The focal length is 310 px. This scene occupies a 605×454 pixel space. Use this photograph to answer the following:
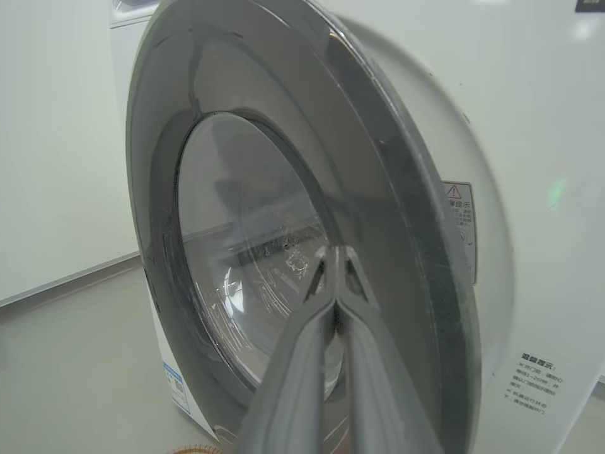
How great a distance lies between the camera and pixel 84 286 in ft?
3.47

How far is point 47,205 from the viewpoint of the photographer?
852 mm

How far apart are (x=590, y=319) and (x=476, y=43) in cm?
17.3

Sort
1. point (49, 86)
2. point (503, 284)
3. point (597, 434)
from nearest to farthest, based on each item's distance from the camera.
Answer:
point (503, 284) < point (597, 434) < point (49, 86)

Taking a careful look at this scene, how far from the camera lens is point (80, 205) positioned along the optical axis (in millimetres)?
916

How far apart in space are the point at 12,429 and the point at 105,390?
0.543ft

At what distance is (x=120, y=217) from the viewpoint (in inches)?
40.45

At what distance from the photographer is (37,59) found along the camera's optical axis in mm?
727

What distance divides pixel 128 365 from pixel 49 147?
0.58 meters

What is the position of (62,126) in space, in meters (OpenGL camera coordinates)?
(-0.615, 0.258, -0.814)

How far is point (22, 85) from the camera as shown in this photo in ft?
2.37

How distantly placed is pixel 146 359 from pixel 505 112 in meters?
0.89

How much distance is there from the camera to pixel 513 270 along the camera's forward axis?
191 millimetres

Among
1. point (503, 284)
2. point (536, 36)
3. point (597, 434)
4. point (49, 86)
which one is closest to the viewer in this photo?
point (536, 36)

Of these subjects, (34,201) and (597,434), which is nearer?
(597,434)

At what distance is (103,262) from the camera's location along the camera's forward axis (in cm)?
103.4

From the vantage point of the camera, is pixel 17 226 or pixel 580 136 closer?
pixel 580 136

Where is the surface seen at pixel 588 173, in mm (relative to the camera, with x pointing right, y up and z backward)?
(155, 29, -154)

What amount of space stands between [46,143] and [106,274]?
1.580 ft

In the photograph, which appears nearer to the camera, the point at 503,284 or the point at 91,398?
the point at 503,284

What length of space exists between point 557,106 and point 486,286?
123 mm

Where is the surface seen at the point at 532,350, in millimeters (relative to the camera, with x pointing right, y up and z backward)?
(153, -82, -194)

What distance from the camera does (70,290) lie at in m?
1.03
